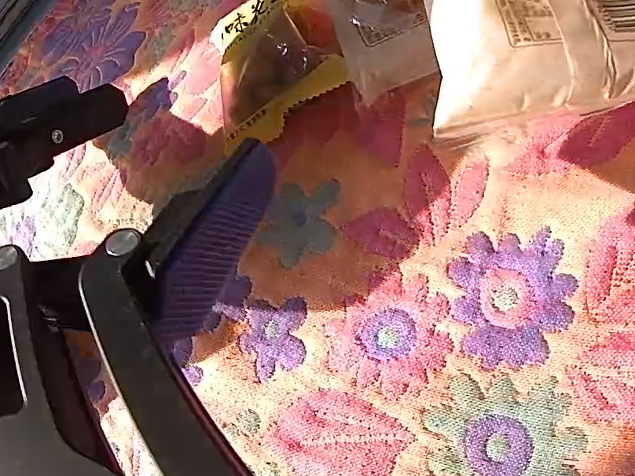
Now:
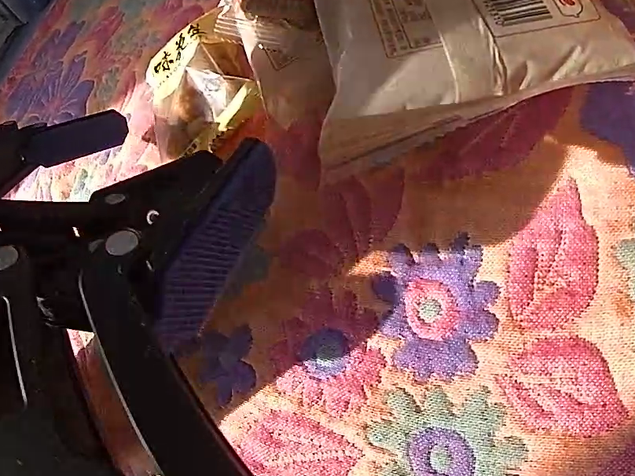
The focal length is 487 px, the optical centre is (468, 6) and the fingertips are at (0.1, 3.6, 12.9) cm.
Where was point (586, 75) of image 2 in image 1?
out of view
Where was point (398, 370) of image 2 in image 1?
[465, 356]
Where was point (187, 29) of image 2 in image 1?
out of view
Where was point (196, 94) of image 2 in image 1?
[272, 60]
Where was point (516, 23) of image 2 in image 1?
[626, 31]
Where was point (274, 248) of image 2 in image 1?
[342, 224]
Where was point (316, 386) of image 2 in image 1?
[374, 366]
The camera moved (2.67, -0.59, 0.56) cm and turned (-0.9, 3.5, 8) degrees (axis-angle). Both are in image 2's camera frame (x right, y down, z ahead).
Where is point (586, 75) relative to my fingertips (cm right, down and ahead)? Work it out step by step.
Match in image 1: out of view, so can't triangulate
Depth: about 14.0 cm
Right of the camera = (x - centre x) * depth / focal length = (586 - 468) * 14.0 / 487 = 3.4 cm
Down from the camera = (y - centre y) * depth / focal length = (75 - 6) * 14.0 / 487 = 2.0 cm
From the fingertips = (right, down, depth) - fingertips = (3.4, 2.0, 14.0) - (0.1, 3.6, 12.9) = (3.3, -1.6, 1.1) cm
Between the fingers? maybe
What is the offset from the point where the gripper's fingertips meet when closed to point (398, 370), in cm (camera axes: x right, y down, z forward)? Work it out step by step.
Match in image 1: (465, 356)
Lens distortion: too large to triangulate
Depth: about 11.1 cm
Right of the camera: about -2.1 cm
Down from the camera: about 10.6 cm
From the fingertips = (right, down, depth) - fingertips = (-2.1, 10.6, 11.1) - (0.1, 3.6, 12.9) = (-2.2, 7.0, -1.8) cm
Between the fingers? no
